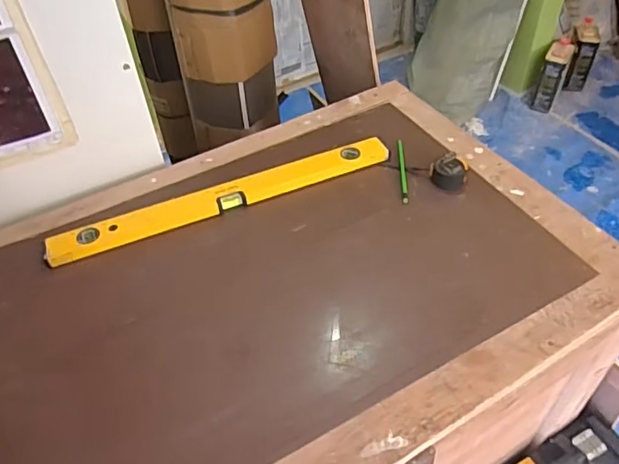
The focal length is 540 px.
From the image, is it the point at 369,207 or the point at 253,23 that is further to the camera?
the point at 253,23

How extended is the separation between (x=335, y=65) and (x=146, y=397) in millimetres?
1009

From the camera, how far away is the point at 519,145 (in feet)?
7.438

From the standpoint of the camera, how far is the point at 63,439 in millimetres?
662

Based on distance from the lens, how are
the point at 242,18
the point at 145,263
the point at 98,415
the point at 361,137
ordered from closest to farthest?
1. the point at 98,415
2. the point at 145,263
3. the point at 361,137
4. the point at 242,18

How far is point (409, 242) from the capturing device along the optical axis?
873 mm

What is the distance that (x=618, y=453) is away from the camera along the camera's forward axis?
1.070 metres

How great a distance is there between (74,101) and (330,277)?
503 mm

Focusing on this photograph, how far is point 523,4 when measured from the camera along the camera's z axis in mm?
2191

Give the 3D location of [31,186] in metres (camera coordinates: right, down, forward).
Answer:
(-0.484, -0.080, 0.947)

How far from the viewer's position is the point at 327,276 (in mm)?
833

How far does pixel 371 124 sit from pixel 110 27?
50.3 centimetres

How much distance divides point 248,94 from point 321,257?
722mm

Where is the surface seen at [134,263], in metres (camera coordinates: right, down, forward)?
(-0.273, 0.050, 0.848)

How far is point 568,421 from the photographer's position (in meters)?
1.083

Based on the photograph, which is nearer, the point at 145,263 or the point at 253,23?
the point at 145,263

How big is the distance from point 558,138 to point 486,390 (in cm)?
187.4

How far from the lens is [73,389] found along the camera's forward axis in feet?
2.310

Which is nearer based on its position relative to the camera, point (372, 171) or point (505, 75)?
point (372, 171)

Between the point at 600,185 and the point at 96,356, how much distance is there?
195.1cm

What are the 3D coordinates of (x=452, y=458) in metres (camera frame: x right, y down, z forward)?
(0.236, 0.373, 0.892)

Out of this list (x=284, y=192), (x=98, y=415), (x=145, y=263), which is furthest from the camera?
(x=284, y=192)

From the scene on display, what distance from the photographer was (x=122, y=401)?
689 mm
